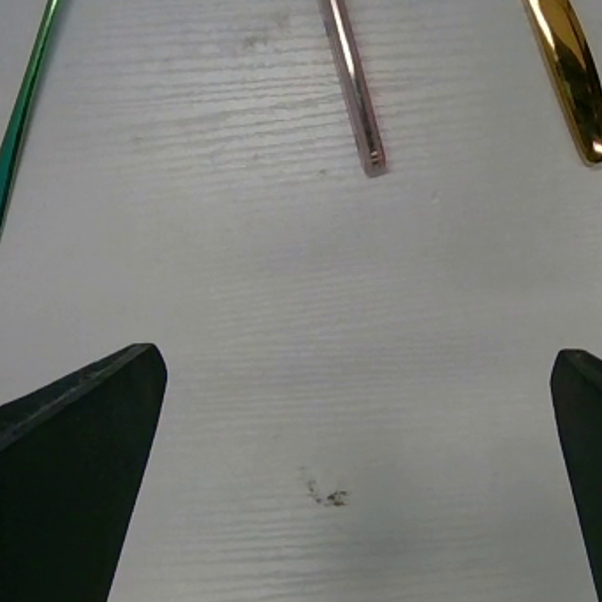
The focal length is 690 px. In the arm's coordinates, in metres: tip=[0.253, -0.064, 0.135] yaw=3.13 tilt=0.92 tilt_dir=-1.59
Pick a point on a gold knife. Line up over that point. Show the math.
Gold knife: at (548, 9)
Spot straight below the gripper: (366, 336)
Gap right in the image ≈ 0.071 m
Gap up in the image ≈ 0.128 m
Image right, in the arm's axes = (cos(yaw), sin(yaw)) = (cos(3.13), sin(3.13)) = (-1.000, 0.012)
Image up, in the arm's axes = (-sin(yaw), cos(yaw)) = (-0.012, -1.000)
Move = gap right * image right + gap up * image up = 0.071 * (-1.000, 0.012) + 0.128 * (-0.012, -1.000) = (-0.073, -0.127) m
Target = tip + move = (0.253, -0.064) + (-0.073, -0.127) = (0.180, -0.191) m
Length of the move = sqrt((-0.073)^2 + (-0.127)^2) = 0.146 m
Already lined up (within 0.02 m)? 0.146 >= 0.02, so no
